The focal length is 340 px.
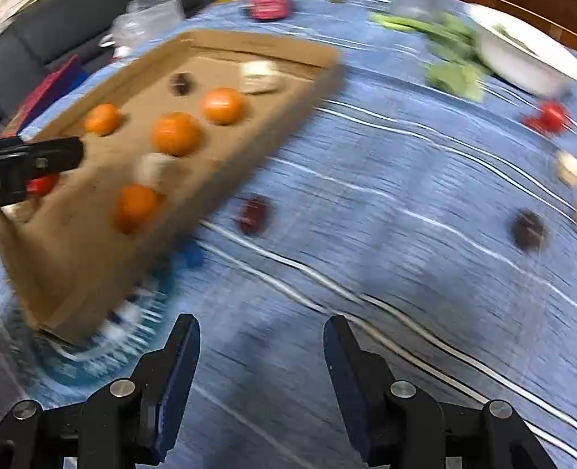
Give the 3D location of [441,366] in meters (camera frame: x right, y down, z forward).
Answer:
(0.078, 0.066, 0.151)

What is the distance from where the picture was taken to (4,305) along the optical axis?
0.611ft

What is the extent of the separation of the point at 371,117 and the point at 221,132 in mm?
124

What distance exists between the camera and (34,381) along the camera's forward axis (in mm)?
154

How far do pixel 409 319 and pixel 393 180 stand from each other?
97 mm

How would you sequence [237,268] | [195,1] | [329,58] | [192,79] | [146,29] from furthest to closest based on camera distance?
[195,1], [146,29], [192,79], [329,58], [237,268]

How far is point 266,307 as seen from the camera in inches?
6.96

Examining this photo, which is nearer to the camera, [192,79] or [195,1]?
[192,79]

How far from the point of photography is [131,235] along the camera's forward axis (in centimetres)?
20.0

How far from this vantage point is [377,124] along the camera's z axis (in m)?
0.257

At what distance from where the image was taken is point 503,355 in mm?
148

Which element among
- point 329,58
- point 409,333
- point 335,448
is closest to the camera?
point 335,448

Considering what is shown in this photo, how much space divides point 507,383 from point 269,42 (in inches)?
13.15

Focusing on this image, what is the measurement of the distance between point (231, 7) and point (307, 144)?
37.0cm

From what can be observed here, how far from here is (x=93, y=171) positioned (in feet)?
0.833

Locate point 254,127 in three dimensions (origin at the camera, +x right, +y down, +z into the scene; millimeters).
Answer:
(-21, -68, 209)

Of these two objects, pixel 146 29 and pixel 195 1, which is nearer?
pixel 146 29

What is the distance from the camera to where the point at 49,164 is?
0.442ft

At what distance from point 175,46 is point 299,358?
357 millimetres

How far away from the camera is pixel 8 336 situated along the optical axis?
0.172m

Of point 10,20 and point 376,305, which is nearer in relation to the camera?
point 376,305

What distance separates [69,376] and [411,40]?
460 millimetres

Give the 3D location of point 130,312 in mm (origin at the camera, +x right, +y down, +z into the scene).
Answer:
(-90, 45, 178)
